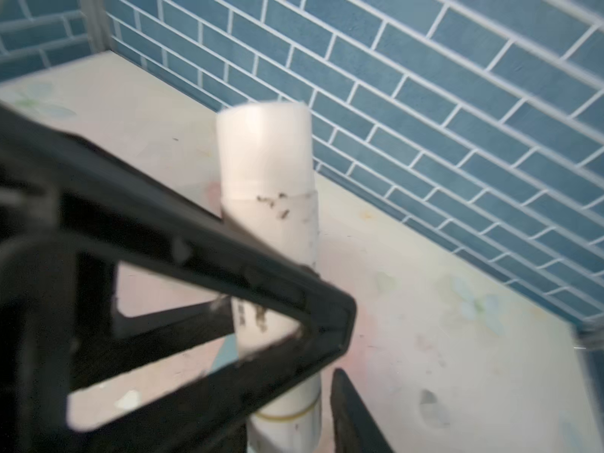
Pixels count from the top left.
The distance from the camera to the surface at 340,315 is 6.0cm.
Seen from the camera, the surface at 87,101 lies at a depth of 44.9cm.
From the lens, the surface at 513,51 is about 35.5cm away.
From the lens, the surface at 90,39 is about 55.7cm away.
The Euclidean distance from the surface at 535,304 to the surface at 90,39 measures 110.4cm.
Looking at the surface at 518,104 and the surface at 295,74, what sits nearer the lens is the surface at 518,104.
The camera is separated from the surface at 535,304 by 56.4cm.
